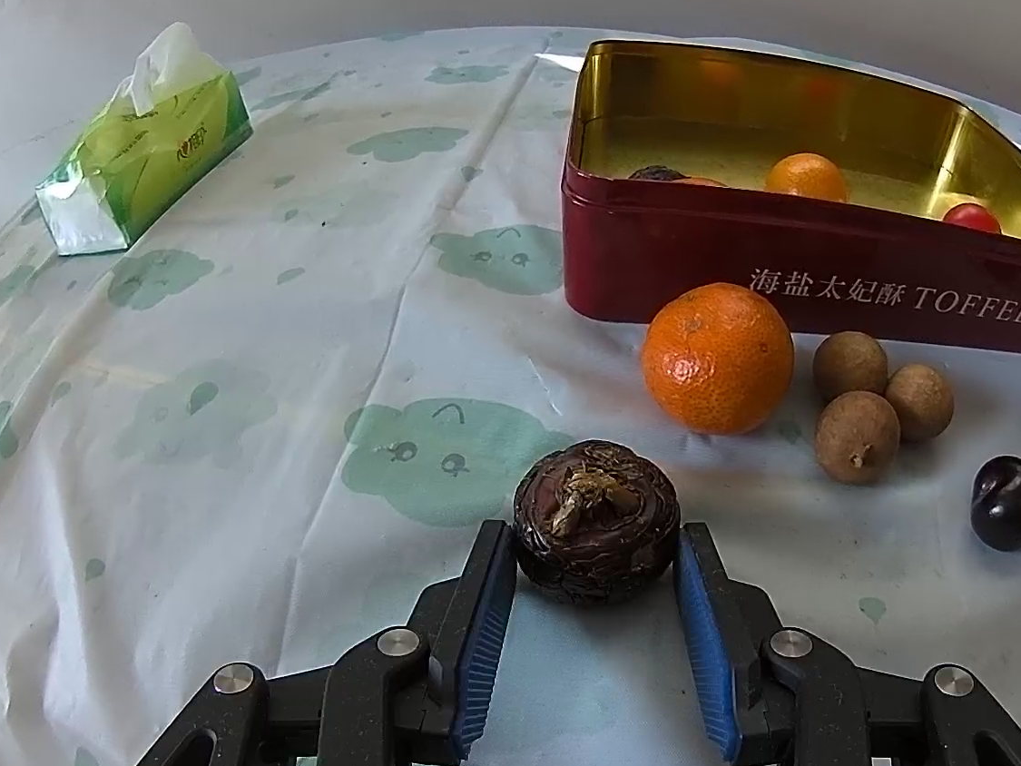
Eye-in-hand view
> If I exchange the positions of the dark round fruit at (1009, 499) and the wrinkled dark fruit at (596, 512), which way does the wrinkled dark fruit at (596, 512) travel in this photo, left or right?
Right
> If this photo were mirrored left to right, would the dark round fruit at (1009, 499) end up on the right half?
No
